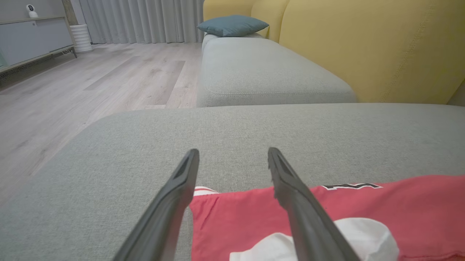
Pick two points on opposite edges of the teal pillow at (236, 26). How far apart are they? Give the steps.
True span ≈ 64.0 cm
Opposite edges: (198, 26), (268, 26)
Span in pixels = 268 - 198 = 70 px
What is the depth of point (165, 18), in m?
3.036
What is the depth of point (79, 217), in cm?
18.5
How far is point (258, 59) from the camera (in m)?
0.760
